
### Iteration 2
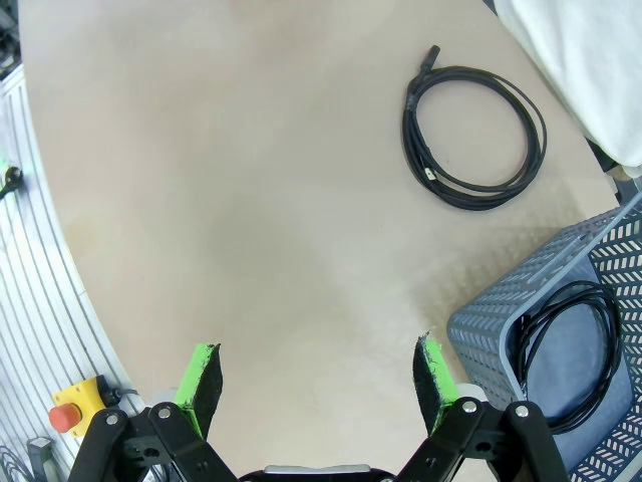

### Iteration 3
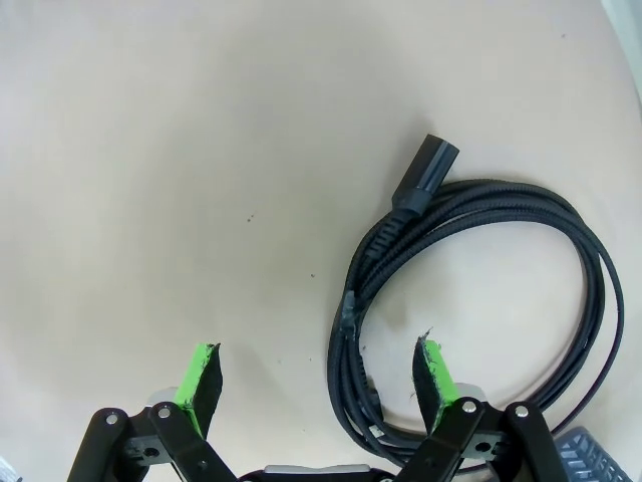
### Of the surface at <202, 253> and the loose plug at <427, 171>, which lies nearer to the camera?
the loose plug at <427, 171>

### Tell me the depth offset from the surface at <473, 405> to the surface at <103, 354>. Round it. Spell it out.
eight centimetres

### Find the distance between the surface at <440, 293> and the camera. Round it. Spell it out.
seventeen centimetres

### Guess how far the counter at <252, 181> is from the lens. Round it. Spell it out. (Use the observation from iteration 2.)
thirty-four centimetres

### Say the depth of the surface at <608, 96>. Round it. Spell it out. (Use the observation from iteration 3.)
fourteen centimetres

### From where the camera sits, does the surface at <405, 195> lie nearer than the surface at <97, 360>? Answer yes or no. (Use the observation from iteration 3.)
yes

